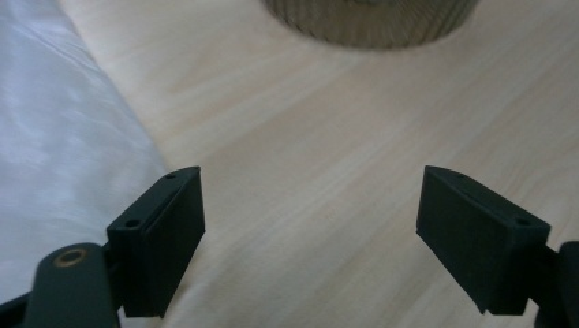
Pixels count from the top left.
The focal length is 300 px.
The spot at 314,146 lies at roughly 15.7 centimetres from the camera.
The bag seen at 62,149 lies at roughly 15.3 centimetres from the camera.
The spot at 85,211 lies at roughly 13.6 centimetres from the camera.
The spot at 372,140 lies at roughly 16.1 centimetres from the camera.
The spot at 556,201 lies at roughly 14.3 centimetres from the camera.
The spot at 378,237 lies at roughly 13.2 centimetres from the camera.
